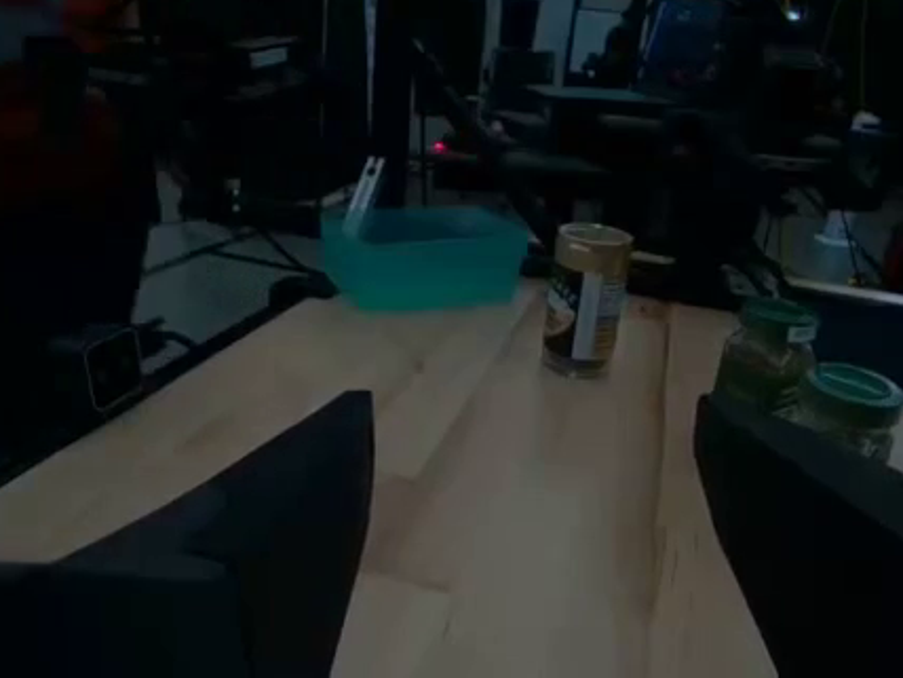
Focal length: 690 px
* **the lone tan jar grip opening (cm):** 5.8
* **the lone tan jar longest dimension (cm):** 11.9
* **the lone tan jar depth (cm):** 52.1
